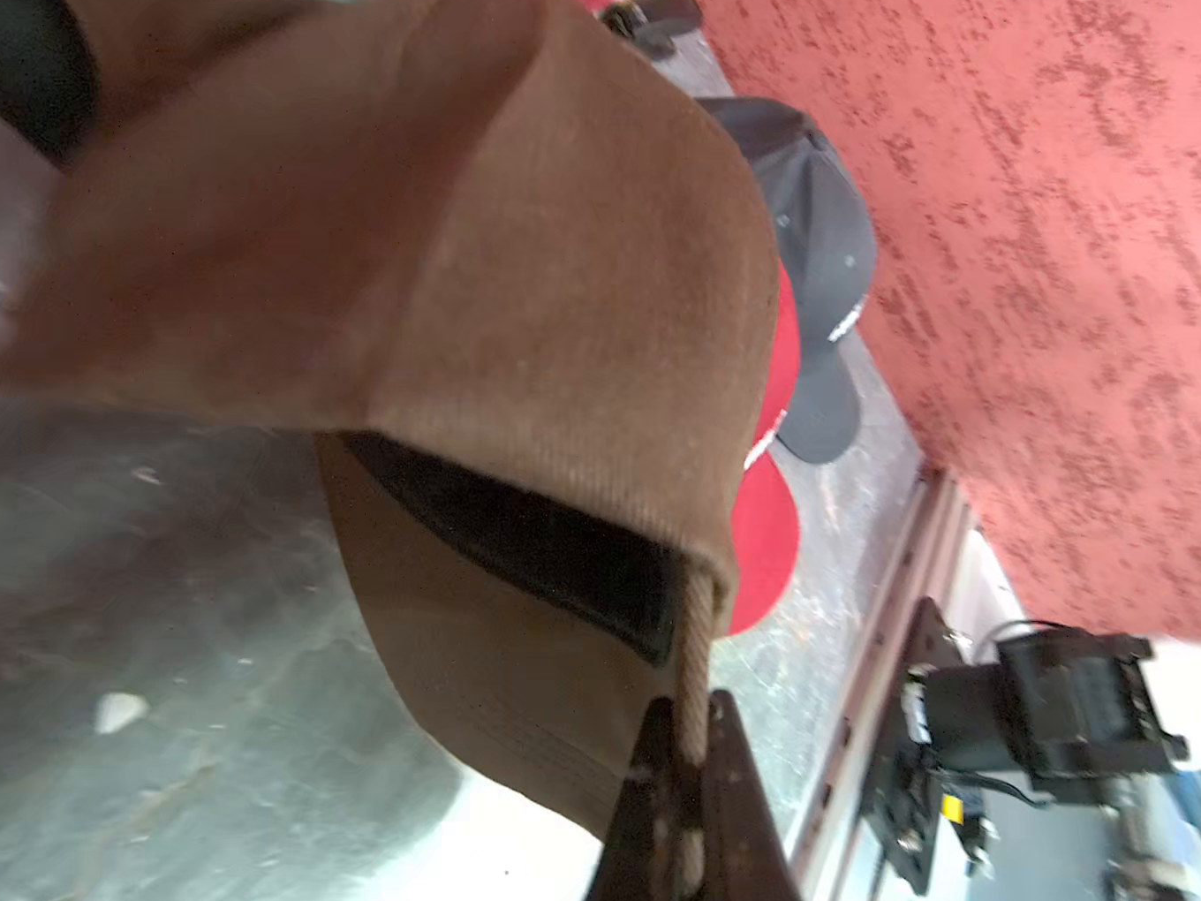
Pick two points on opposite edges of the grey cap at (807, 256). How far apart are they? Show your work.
Actual size ~ 26.0 cm
Endpoints: (772, 100), (851, 444)
Apparent size = sqrt((851 - 772)**2 + (444 - 100)**2) = 353 px
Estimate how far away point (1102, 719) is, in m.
0.324
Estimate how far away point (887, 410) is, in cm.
62.6
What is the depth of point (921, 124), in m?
0.601
